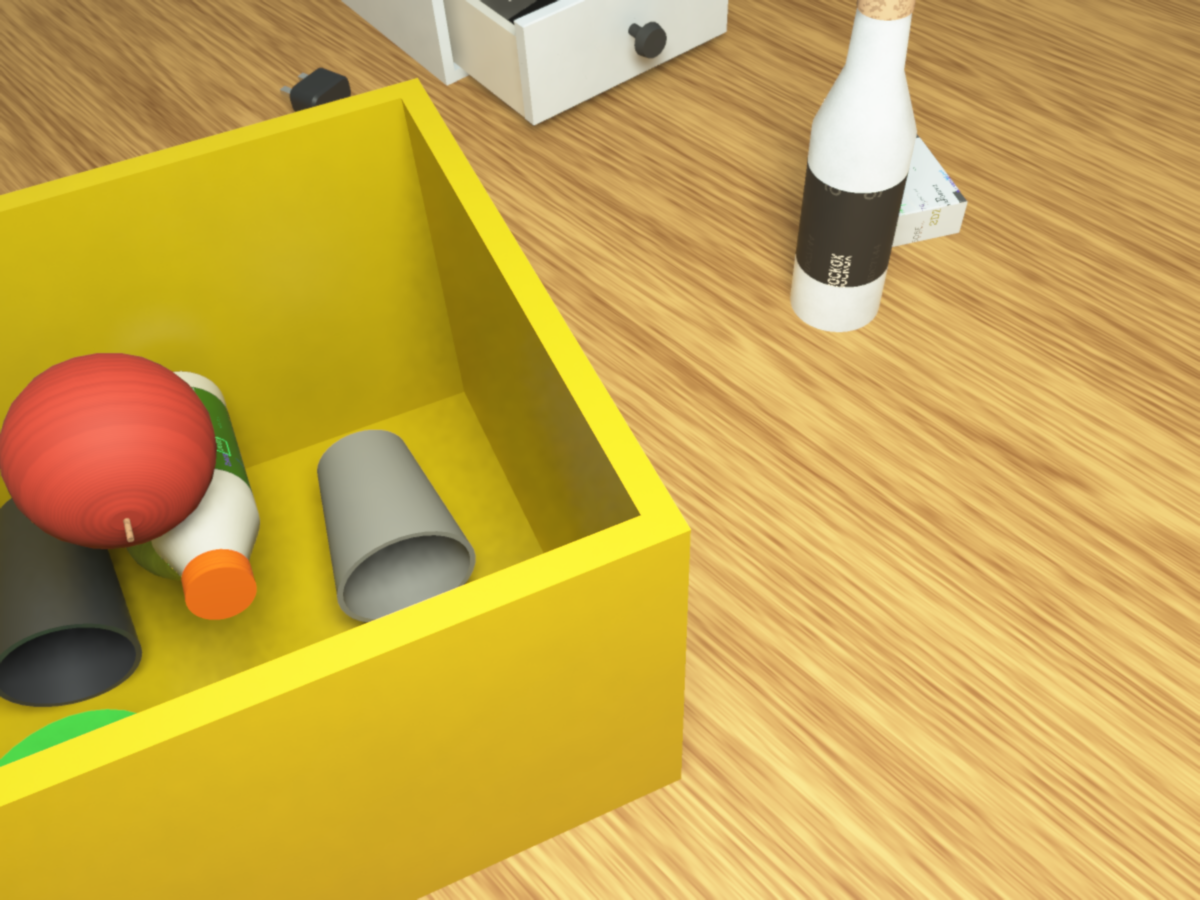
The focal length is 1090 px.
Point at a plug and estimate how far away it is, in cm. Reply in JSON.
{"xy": [317, 89], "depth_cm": 88.2}
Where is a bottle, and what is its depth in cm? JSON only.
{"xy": [856, 175], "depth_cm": 62.4}
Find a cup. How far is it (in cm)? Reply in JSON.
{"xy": [55, 601], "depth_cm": 53.6}
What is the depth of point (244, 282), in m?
0.570
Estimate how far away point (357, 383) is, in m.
0.656
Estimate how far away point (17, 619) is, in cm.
53.0
